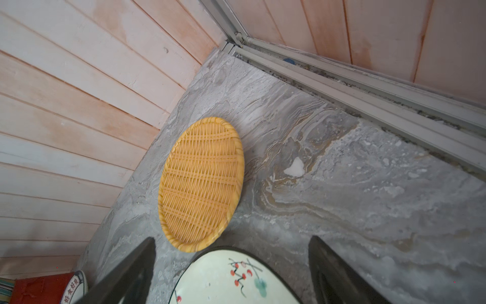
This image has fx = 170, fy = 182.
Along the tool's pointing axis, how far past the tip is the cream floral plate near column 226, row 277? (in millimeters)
Approximately 42 millimeters.
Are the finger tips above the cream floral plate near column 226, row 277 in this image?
Yes.
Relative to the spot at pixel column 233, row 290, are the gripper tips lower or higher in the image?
Higher.
